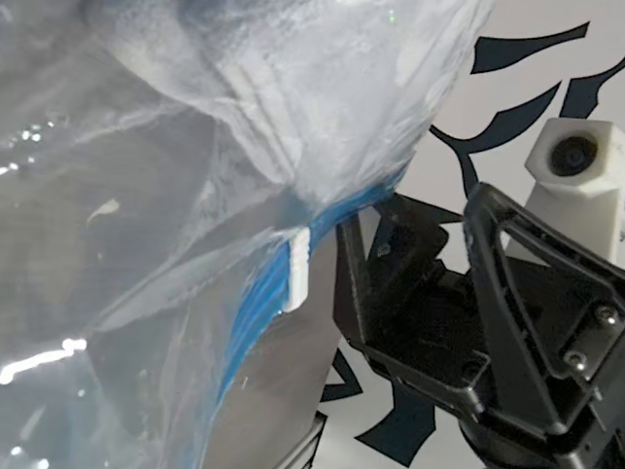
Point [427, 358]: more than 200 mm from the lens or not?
yes
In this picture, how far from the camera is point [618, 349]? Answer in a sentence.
Point [618, 349] appears at a camera distance of 288 mm.
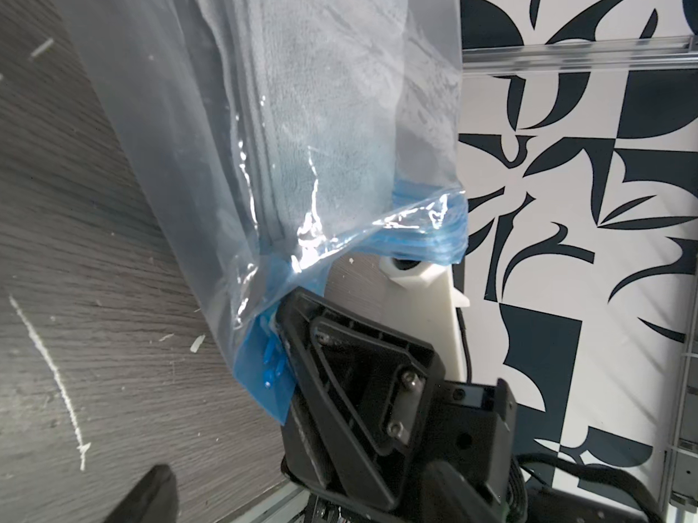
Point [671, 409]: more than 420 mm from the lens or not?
yes
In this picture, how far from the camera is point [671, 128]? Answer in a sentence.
Point [671, 128] appears at a camera distance of 767 mm.
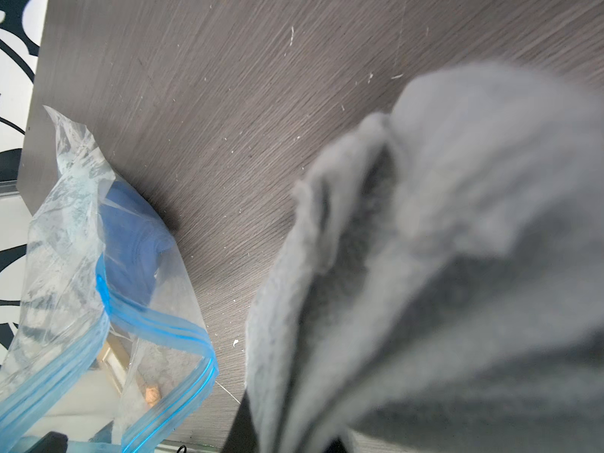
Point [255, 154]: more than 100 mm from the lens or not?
yes
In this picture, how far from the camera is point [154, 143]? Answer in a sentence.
Point [154, 143] appears at a camera distance of 314 mm.
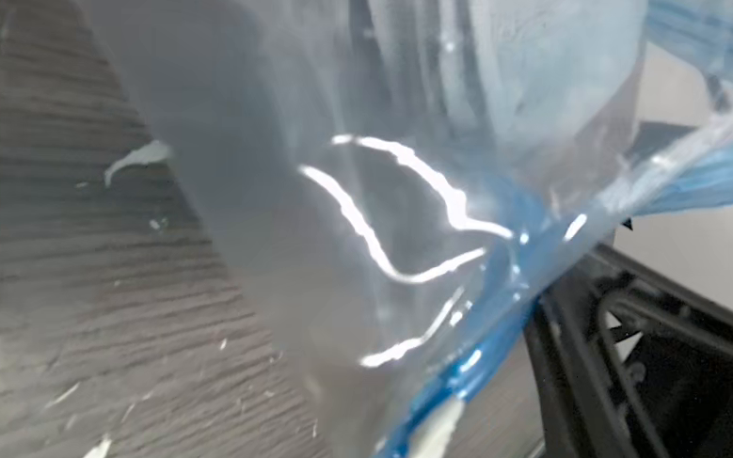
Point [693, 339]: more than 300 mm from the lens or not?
no
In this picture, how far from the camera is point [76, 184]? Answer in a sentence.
Point [76, 184] appears at a camera distance of 117 mm.
